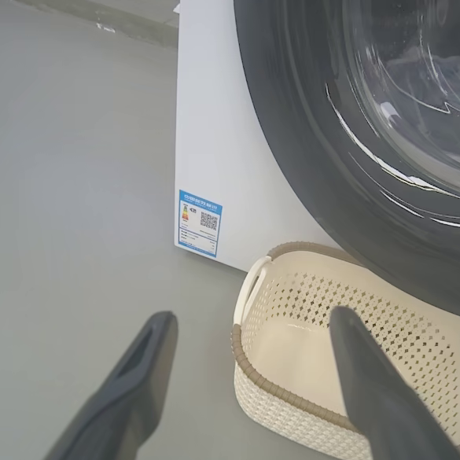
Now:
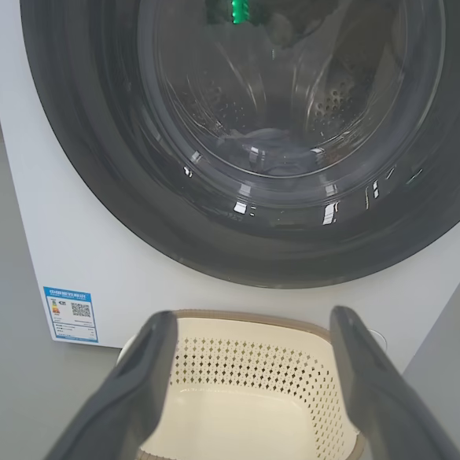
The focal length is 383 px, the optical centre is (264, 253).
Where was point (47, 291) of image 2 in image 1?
[182, 195]
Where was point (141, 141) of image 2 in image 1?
[325, 46]
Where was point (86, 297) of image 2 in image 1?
[218, 209]
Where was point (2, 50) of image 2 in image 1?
out of view
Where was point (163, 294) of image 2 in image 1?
[290, 225]
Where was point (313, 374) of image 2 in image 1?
[430, 345]
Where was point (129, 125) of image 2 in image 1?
[318, 25]
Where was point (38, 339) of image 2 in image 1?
[160, 240]
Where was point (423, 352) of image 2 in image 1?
out of view
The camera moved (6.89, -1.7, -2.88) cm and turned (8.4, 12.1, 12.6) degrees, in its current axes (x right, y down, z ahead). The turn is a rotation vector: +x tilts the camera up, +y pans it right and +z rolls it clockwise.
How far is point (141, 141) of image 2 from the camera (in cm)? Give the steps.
Same point in image 1: (325, 46)
Lens distortion: small
Corrected for the turn = (325, 46) rotated by (-8.4, -12.1, -12.6) degrees = (205, 114)
Shift in x = 205 - 141 = 64 px
Pixels from centre = 205 - 264 = -59 px
Depth = (focal length * move right - pixels from centre * move ahead) / shift = (383 * 6.89 - (-59) * (-2.88)) / 64 = (2638.87 - 169.92) / 64 = 2468.95 / 64 = 38.6 cm
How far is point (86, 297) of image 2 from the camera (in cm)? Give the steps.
Same point in image 1: (218, 209)
Lens distortion: small
Corrected for the turn = (218, 209) rotated by (-8.4, -12.1, -12.6) degrees = (131, 285)
Shift in x = 131 - 86 = 45 px
Pixels from centre = 131 - 264 = -133 px
Depth = (focal length * move right - pixels from centre * move ahead) / shift = (383 * 6.89 - (-133) * (-2.88)) / 45 = (2638.87 - 383.04) / 45 = 2255.83 / 45 = 50.1 cm
